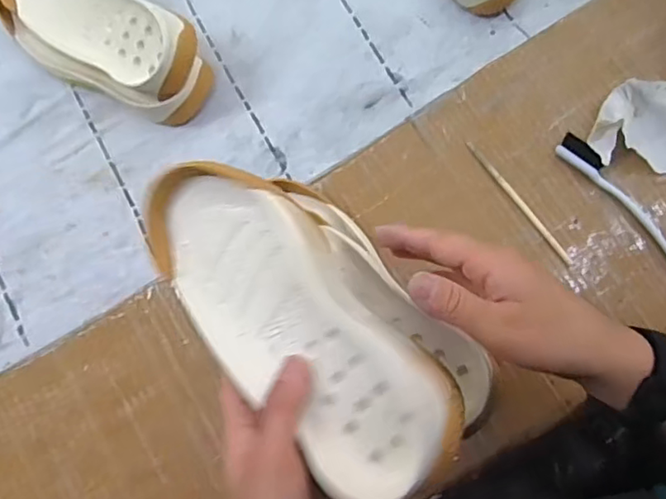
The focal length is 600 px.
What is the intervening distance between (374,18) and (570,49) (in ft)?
0.59

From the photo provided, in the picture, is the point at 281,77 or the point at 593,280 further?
the point at 281,77

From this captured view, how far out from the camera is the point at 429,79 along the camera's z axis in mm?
522

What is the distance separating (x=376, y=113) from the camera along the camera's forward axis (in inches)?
20.68

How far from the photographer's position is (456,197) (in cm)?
46.0

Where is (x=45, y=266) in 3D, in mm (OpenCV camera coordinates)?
(-230, 13, 549)

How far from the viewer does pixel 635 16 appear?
470mm

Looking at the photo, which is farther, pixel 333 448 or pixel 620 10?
pixel 620 10

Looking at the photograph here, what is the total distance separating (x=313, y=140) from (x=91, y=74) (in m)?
0.20

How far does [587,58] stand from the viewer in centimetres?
46.9

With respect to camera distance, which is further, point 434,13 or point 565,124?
point 434,13

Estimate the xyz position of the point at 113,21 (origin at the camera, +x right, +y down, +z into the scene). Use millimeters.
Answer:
(-178, -194, 543)

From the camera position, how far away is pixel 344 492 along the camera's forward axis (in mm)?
287

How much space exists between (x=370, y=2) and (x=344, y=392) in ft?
1.27

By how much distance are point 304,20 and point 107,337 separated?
317mm

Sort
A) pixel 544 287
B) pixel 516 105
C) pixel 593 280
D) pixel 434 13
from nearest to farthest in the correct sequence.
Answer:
pixel 544 287
pixel 593 280
pixel 516 105
pixel 434 13

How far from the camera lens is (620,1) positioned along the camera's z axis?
1.556 ft

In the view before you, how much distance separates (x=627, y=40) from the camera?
46.9 centimetres

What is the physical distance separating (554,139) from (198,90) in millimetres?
314

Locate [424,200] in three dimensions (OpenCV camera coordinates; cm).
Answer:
(7.5, -3.9, 46.6)

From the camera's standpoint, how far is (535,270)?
11.43 inches

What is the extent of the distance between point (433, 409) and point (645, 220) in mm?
266

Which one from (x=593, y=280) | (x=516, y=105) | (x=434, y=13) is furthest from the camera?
(x=434, y=13)
